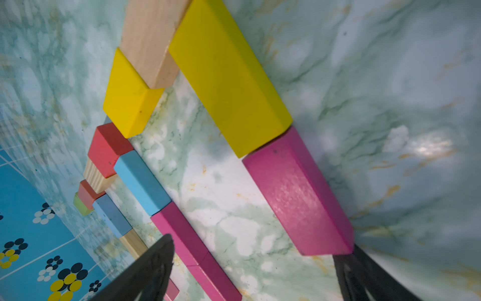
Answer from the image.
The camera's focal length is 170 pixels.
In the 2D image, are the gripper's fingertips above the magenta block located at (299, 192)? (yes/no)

No

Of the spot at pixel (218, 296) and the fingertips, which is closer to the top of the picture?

The fingertips

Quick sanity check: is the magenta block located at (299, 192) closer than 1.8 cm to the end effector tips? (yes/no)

No

